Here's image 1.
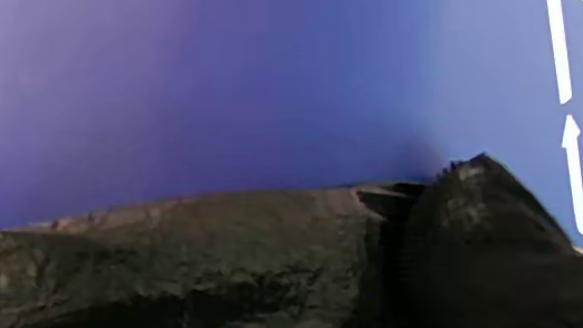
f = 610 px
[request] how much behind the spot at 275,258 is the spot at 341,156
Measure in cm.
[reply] 2.4 cm.
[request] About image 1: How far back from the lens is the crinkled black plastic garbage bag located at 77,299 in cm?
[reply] 7.9 cm.
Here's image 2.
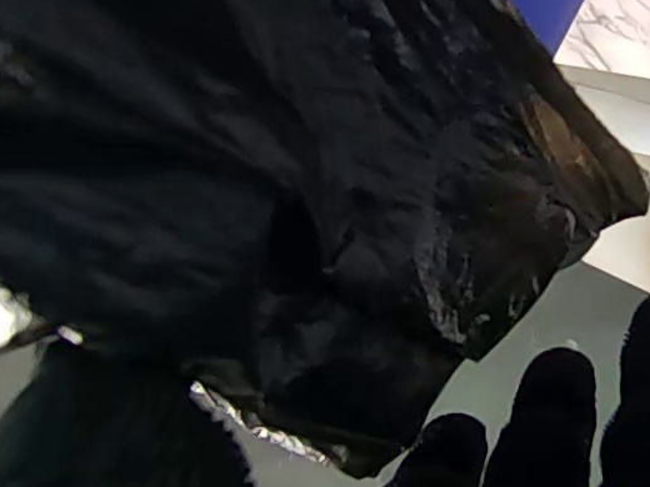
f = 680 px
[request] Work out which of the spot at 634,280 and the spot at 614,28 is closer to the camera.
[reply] The spot at 614,28.
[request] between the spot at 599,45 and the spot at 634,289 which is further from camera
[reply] The spot at 634,289.
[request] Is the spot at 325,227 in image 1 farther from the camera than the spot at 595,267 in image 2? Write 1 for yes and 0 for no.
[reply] 0
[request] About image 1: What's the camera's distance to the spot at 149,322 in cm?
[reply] 8.0 cm.
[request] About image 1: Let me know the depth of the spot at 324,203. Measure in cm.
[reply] 9.0 cm.
